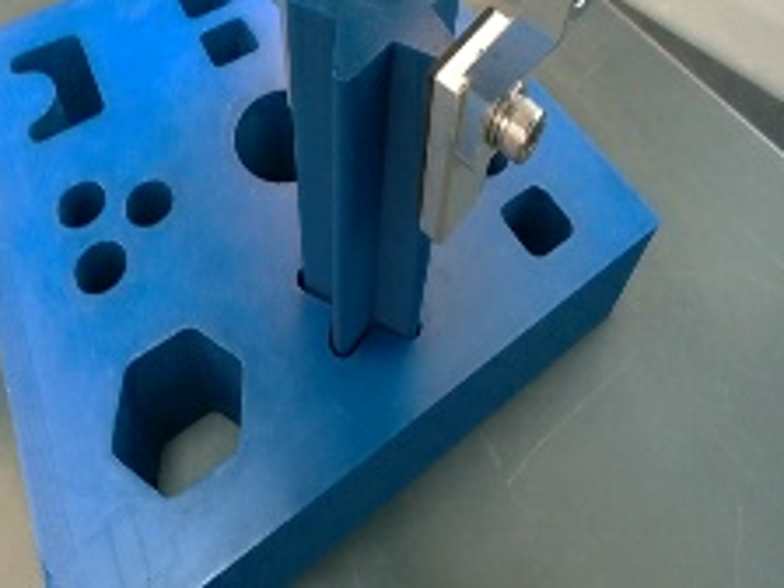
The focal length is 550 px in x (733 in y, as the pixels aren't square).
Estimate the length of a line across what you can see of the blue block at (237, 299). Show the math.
Real size: about 23.8 cm
Edges: (9, 25), (394, 488)
Size in the image = sqrt((394 - 9)^2 + (488 - 25)^2) = 602 px
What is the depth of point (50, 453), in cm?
16.4
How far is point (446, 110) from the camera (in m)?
0.111
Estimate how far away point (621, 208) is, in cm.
21.4
